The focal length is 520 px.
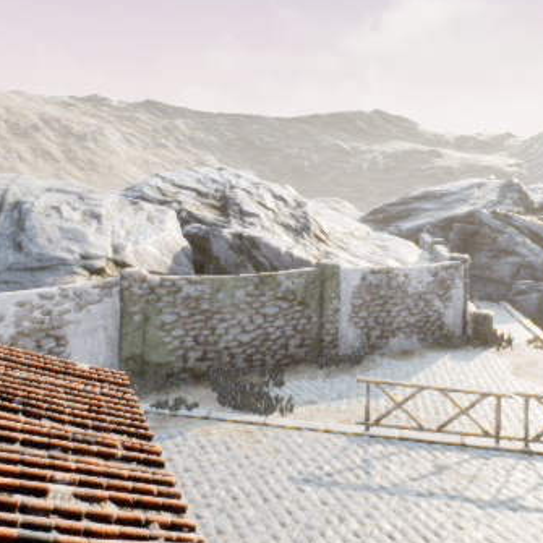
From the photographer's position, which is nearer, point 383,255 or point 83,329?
point 83,329

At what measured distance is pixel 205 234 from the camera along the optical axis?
20.1 metres

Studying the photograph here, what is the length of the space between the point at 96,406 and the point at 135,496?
1839mm

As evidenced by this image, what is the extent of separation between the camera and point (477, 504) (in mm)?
10445

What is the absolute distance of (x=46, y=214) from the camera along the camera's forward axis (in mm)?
17020

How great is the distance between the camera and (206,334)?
52.5 ft

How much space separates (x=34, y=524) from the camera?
3.81 meters

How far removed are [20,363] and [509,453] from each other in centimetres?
1045

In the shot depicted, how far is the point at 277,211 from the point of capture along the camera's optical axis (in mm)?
26237

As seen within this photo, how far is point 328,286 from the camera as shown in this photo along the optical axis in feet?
56.8

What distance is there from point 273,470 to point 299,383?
4.72 metres

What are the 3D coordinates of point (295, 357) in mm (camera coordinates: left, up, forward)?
(-793, -2586, 17406)

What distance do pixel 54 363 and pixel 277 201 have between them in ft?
69.5

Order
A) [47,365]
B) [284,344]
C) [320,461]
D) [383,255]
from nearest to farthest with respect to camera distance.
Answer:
[47,365] < [320,461] < [284,344] < [383,255]

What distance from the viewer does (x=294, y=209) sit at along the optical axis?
27173 millimetres

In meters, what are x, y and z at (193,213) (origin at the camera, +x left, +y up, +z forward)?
(3.43, 2.69, 22.90)

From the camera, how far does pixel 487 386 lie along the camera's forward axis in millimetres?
16064

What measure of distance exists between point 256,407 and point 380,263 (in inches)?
492

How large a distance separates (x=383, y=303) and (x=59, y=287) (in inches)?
415

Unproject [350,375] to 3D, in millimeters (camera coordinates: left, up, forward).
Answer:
(-2442, -3007, 16708)

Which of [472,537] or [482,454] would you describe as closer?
[472,537]

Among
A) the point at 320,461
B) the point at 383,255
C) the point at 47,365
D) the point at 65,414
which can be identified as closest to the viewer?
the point at 65,414

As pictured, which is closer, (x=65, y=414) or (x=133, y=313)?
(x=65, y=414)
